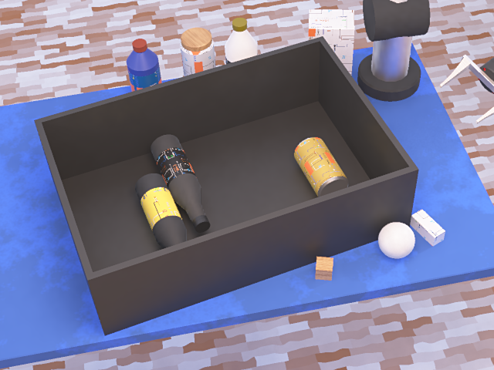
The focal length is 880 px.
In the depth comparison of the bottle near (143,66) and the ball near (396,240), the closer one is the ball.
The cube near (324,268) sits 1.57 m from the camera.
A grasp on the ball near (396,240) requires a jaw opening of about 0.06 m.
